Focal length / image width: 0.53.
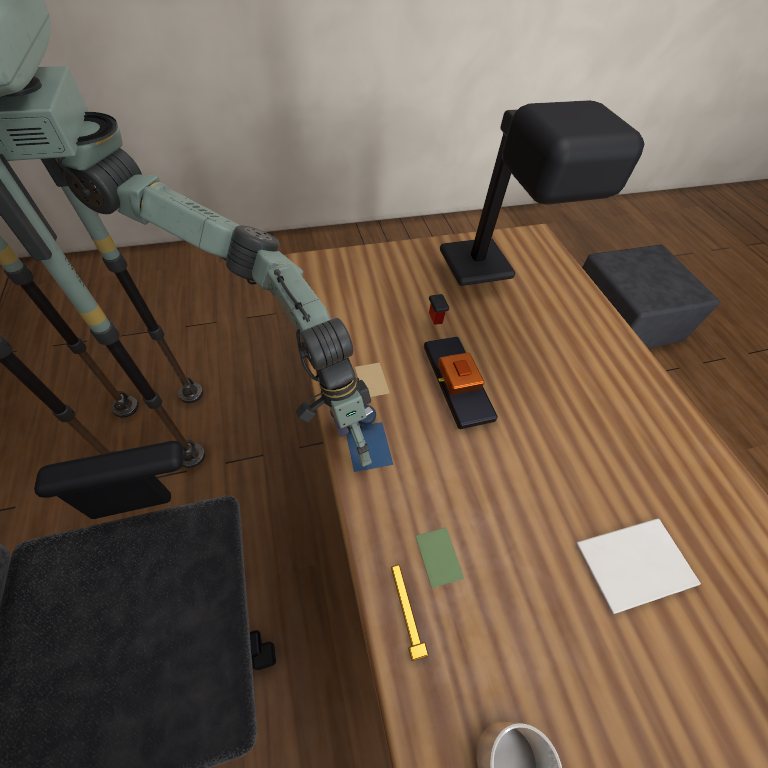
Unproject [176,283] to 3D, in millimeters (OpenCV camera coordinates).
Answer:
(-1063, -515, 2166)

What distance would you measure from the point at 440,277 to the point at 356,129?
1.394 m

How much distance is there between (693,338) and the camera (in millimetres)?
2156

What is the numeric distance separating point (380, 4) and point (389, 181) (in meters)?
0.772

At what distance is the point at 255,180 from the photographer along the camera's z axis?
2197 millimetres

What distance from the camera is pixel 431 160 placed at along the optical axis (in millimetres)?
2365

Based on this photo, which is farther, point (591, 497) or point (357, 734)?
point (357, 734)

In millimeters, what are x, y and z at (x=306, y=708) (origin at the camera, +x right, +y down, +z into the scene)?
(-219, 916, 1194)

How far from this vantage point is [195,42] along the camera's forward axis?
1.701m

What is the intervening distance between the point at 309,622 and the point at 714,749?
1.024 metres

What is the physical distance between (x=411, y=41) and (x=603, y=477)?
203.6cm

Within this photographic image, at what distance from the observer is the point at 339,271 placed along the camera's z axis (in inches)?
46.22

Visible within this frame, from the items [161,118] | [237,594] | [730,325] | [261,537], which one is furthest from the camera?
[730,325]

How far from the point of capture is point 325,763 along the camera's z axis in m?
1.128

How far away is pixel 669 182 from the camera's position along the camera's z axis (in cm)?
296.1

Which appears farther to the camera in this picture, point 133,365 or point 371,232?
point 371,232

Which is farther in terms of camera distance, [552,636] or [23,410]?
[23,410]

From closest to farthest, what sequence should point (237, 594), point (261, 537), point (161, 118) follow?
point (237, 594)
point (261, 537)
point (161, 118)

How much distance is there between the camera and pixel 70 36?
1593mm

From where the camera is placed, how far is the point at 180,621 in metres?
0.887

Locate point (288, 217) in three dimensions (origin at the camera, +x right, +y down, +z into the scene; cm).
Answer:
(-54.4, -94.9, 241.0)

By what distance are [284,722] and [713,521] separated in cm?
118.8

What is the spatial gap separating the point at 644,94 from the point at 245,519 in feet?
9.900
